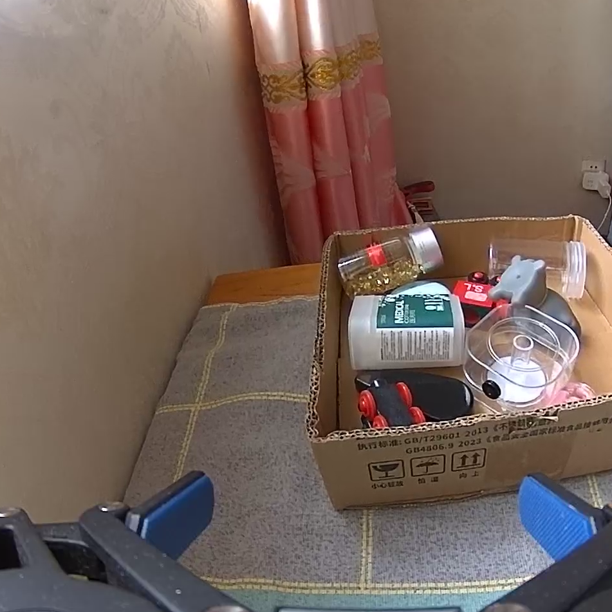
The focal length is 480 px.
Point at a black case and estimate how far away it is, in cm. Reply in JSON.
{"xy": [439, 394], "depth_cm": 33.3}
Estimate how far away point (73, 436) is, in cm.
28.1
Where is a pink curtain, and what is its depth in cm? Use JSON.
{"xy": [320, 92], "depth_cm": 63.2}
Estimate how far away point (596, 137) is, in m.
1.262
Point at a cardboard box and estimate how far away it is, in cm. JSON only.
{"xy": [507, 452], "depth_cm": 26.9}
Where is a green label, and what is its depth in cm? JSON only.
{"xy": [404, 330], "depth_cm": 33.6}
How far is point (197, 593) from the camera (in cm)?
6.6
